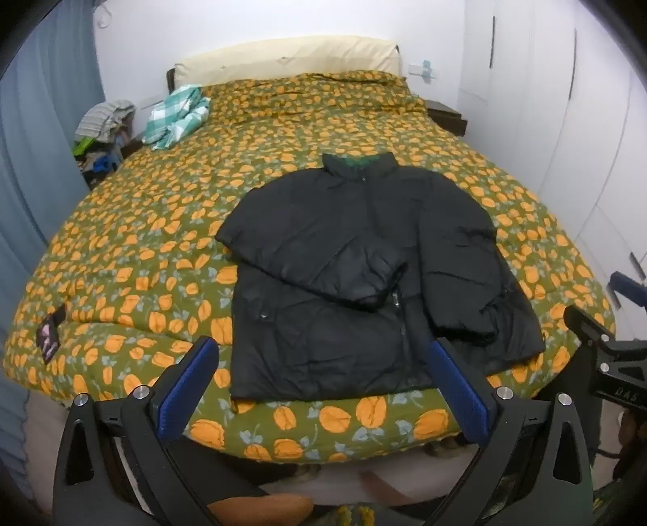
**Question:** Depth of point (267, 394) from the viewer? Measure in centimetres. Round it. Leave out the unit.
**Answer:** 25

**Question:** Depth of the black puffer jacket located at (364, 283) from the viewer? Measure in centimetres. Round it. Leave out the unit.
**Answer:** 33

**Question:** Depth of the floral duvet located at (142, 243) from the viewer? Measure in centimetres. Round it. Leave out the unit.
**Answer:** 48

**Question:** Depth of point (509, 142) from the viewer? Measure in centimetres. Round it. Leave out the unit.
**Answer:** 126

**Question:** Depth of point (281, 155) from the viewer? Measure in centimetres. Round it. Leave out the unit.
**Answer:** 78

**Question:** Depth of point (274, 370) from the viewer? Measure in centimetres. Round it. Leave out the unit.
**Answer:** 27

